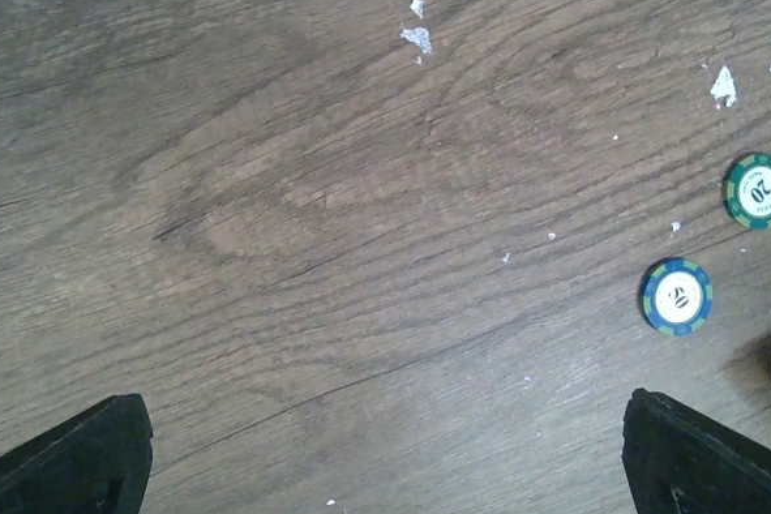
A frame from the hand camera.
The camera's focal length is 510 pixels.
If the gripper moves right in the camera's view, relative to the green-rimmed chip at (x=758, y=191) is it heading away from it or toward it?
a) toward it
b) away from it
a
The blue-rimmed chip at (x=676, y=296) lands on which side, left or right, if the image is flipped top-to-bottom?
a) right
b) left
a
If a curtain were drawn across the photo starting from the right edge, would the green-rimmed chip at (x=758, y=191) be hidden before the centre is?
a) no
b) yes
b
